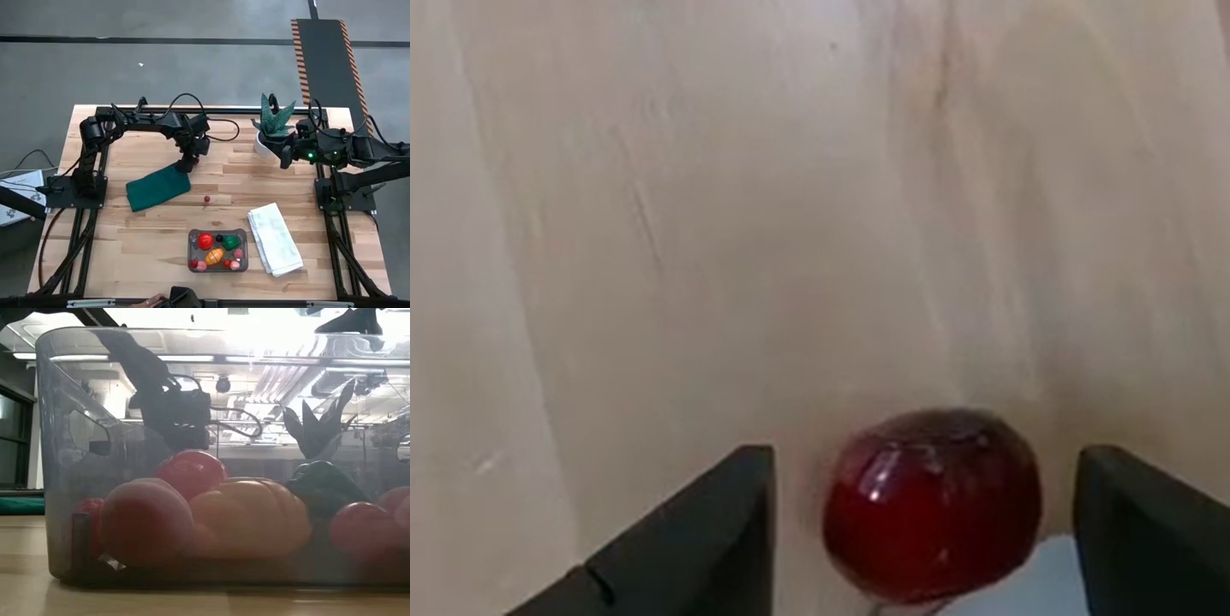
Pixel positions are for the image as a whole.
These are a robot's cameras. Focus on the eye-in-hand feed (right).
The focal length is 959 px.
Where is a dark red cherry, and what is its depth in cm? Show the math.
Location: (931, 499)
Endpoints: (824, 507), (1042, 507)
Span in pixels = 1042 − 824 = 218 px
True span ≈ 2.4 cm
Distance = focal length × true span ÷ span in pixels = 959 × 2.4 ÷ 218 = 10.6 cm
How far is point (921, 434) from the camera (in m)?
0.103
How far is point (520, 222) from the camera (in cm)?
11.3
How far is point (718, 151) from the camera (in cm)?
11.4
